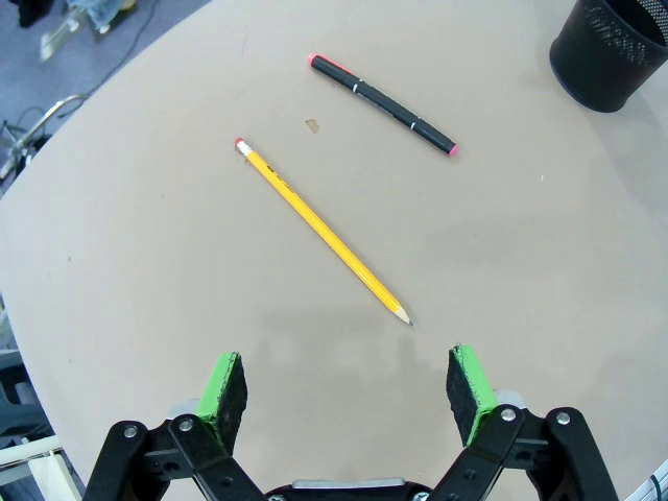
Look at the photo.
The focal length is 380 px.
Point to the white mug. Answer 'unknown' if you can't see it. unknown
Can you see the holder? (yes/no) yes
Tell me the distance between pixel 398,414 and the dark pen at 383,103. Give it in millimetres. Digits only. Answer 'unknown' if you can't see it. 215
Locate a pencil and estimate the distance from the camera (millimetres). Answer 'unknown' if you can't see it. 321,232, 252 mm
